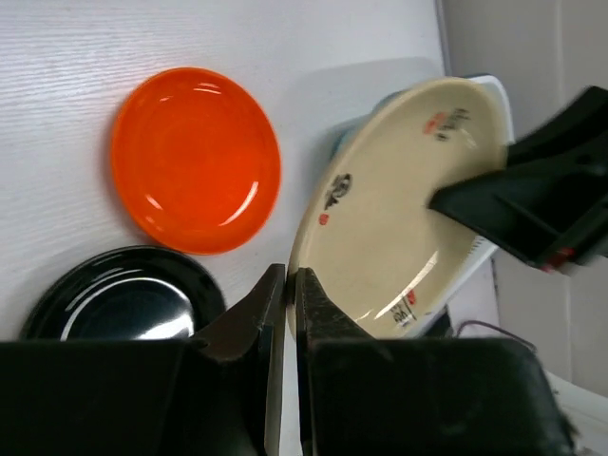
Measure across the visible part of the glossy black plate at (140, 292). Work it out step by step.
True size ≈ 12.5 cm
Opposite edges: (46, 293), (220, 293)
Size in pixels = 220 - 46 = 174 px
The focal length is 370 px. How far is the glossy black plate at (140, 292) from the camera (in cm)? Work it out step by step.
Distance from the camera = focal length · true size / size in pixels = 370 · 12.5 / 174 = 26.6 cm
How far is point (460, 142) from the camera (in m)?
0.190
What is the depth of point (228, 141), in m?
0.329
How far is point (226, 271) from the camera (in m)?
0.340
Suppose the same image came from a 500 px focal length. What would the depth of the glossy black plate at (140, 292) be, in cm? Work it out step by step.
Distance from the camera = focal length · true size / size in pixels = 500 · 12.5 / 174 = 35.9 cm
